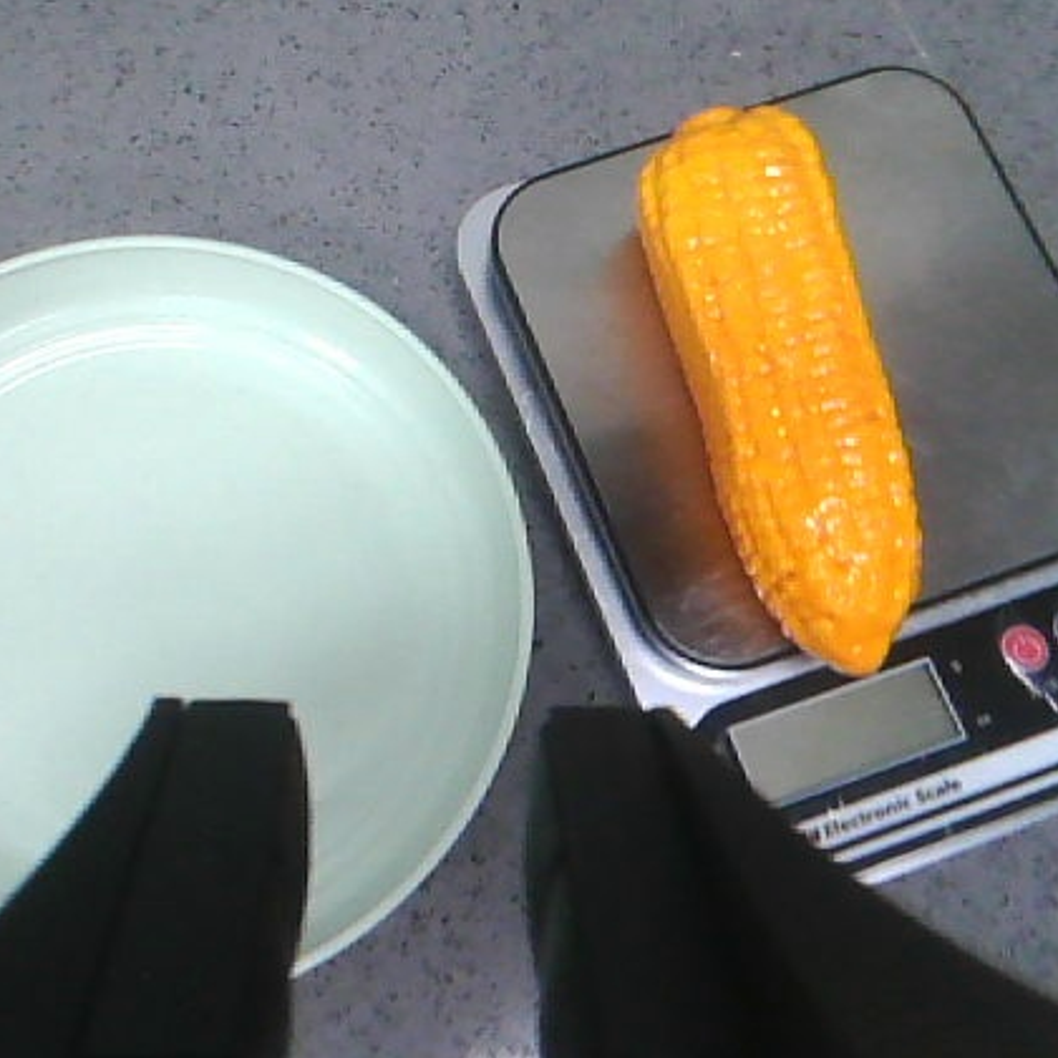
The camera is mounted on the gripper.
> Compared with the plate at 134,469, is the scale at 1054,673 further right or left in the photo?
Right.
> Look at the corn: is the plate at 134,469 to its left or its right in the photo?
Left.
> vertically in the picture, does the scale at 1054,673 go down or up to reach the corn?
Up.
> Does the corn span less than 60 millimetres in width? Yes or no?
Yes.
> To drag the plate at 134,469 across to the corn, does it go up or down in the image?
Up.
